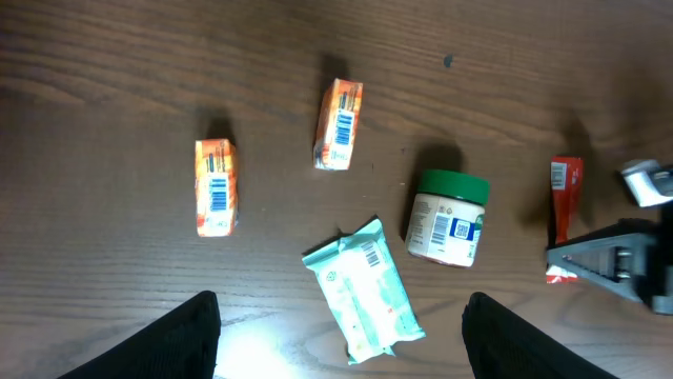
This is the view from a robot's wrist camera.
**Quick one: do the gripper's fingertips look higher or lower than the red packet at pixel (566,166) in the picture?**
lower

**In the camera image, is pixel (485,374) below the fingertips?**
yes

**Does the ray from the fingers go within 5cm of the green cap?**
no

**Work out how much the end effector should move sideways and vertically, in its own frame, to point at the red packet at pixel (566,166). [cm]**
right: 27.4cm; down: 8.3cm

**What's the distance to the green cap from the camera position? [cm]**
31.2cm

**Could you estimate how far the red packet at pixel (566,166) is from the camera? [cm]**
40.9cm

